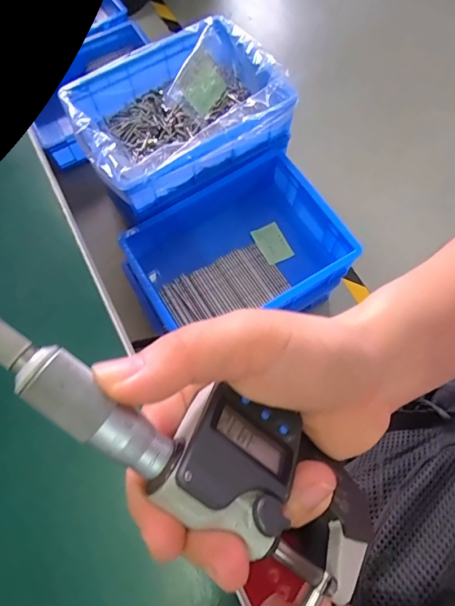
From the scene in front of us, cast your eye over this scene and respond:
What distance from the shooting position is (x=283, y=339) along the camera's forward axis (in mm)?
140

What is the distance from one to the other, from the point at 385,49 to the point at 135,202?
1.225 meters

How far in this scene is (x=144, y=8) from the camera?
1.169 metres

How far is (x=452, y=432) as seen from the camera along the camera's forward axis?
33.2 centimetres

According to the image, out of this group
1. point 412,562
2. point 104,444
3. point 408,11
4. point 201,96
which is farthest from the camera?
point 408,11

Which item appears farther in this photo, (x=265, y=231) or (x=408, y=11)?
(x=408, y=11)

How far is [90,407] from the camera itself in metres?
0.123

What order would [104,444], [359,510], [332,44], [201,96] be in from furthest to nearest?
[332,44], [201,96], [359,510], [104,444]

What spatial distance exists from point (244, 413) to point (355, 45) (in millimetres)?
1745

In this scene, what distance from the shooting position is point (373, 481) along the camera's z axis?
0.324 meters

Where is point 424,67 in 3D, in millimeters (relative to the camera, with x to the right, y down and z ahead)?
(691, -827, 1470)

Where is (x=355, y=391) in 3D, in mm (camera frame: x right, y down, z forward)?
(47, 32, 152)

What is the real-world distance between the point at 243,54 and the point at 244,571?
0.952 meters

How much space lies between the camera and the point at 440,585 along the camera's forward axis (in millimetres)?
260

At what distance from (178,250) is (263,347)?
0.814 meters

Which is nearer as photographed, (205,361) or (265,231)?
(205,361)

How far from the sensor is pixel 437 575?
26.3 cm

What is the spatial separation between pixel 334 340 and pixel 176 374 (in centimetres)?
5.7

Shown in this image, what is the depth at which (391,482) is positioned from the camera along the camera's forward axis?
31.7 centimetres

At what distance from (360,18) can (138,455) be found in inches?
67.98

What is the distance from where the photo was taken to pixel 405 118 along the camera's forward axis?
1440 millimetres

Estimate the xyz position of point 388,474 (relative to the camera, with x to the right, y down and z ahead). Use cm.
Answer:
(12.4, 13.3, 32.4)
